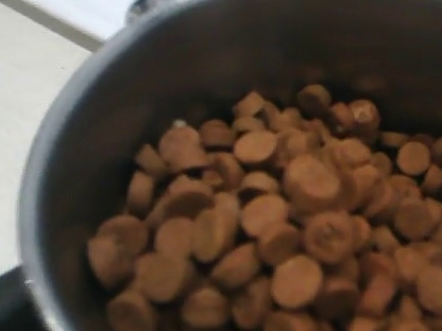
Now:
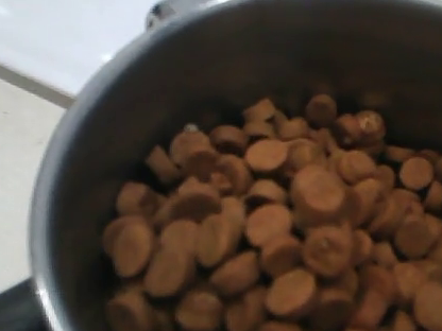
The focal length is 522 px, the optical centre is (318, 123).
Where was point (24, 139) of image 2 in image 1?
hidden
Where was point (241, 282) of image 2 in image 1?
moved
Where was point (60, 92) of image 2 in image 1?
hidden
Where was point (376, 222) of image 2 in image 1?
moved
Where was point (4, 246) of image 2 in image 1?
hidden
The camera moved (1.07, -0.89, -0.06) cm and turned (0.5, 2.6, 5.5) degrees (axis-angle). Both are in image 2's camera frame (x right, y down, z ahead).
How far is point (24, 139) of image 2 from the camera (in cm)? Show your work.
In image 1: hidden, so can't triangulate
Depth by eye ≈ 19.0 cm
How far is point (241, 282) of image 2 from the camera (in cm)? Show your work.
In image 1: it moved, so can't triangulate
Depth by eye ≈ 8.1 cm
